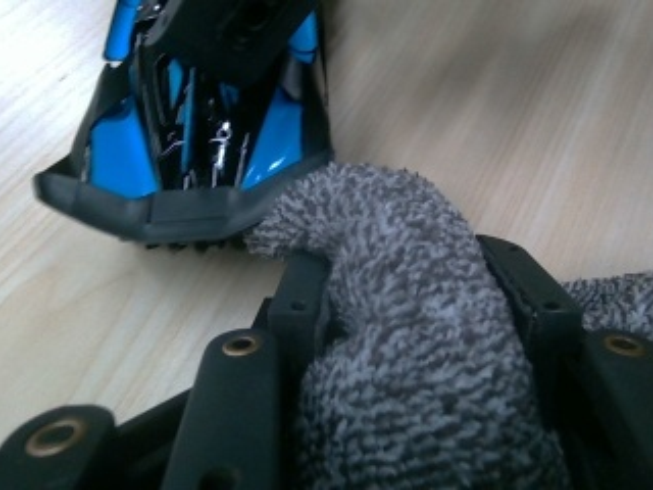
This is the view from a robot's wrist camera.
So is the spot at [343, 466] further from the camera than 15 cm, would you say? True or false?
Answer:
false
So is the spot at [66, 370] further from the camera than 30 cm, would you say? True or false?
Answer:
false
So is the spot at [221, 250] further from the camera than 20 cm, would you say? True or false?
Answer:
false
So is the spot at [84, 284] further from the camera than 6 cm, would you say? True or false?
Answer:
true
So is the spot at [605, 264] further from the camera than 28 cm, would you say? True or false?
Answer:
false
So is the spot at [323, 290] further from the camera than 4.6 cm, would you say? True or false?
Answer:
true
